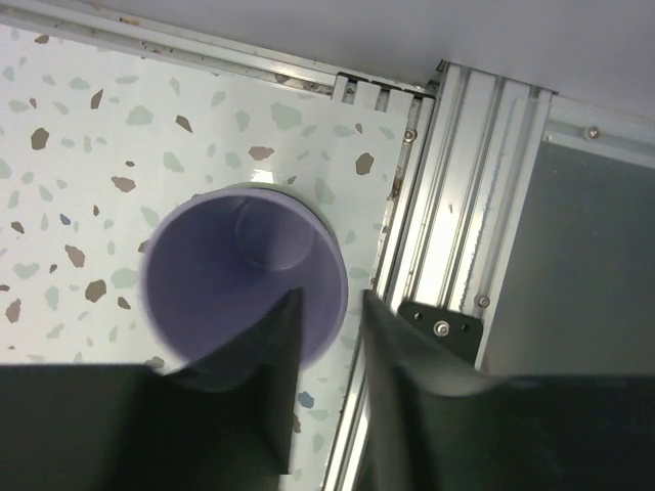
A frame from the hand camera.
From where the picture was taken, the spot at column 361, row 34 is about 31.2 cm away.
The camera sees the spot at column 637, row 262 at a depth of 33.7 cm.
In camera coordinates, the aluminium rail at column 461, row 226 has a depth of 33.7 cm.
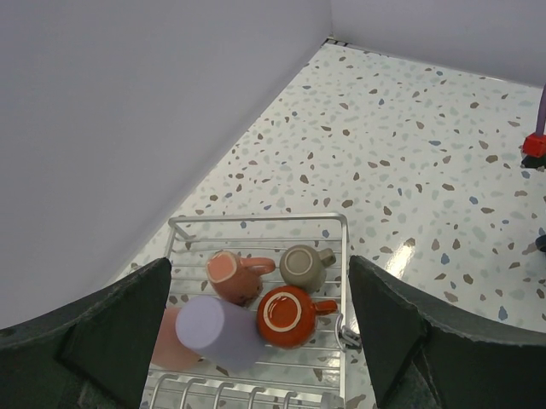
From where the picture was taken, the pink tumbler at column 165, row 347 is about 40.5 cm away.
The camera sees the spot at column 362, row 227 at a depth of 57.6 cm.
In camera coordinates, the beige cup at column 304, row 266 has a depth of 45.8 cm.
